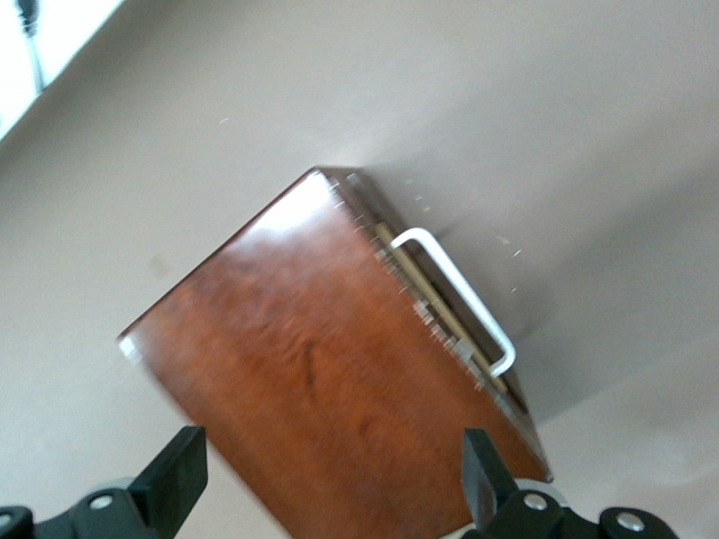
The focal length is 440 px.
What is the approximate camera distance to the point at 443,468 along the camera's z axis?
0.39 meters

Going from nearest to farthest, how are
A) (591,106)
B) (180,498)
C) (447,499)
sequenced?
(180,498) < (447,499) < (591,106)

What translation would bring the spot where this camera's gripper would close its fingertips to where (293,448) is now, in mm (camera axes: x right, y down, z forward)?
(-56, 104, 251)

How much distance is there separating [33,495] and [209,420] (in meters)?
0.61

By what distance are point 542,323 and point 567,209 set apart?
148 millimetres

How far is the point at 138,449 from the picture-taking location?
2.337 ft

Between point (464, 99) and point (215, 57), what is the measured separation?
317 millimetres

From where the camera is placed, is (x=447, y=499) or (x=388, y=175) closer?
(x=447, y=499)

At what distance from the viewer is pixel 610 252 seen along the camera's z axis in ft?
1.72

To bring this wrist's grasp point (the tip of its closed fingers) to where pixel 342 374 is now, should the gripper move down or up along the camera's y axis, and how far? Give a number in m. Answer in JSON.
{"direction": "down", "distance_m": 0.027}

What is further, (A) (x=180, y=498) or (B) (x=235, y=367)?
(B) (x=235, y=367)

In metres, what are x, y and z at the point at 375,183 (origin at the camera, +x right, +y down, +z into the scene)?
(0.016, -0.115, 0.553)

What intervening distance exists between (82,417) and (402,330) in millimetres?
636

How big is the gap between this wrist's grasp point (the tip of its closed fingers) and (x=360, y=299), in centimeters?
20.8

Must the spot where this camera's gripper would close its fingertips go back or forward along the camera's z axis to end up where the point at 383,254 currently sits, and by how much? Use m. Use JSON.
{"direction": "forward", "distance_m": 0.196}

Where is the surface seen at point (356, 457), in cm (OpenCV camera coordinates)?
(-0.6, 17.1, 40.5)

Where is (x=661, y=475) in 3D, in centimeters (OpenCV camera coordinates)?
(39.7, 26.8, 57.4)

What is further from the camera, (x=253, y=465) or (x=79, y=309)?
(x=79, y=309)

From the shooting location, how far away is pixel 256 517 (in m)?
0.70

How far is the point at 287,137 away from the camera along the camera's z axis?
55.7 centimetres

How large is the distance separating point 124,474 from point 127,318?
0.28 meters

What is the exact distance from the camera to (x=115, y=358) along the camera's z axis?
679 millimetres

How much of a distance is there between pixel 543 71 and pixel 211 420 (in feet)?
1.70

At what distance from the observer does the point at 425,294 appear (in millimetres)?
387

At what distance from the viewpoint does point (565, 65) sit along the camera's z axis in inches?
19.19

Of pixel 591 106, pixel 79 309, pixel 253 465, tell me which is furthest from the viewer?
pixel 79 309

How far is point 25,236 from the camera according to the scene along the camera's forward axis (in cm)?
65.4
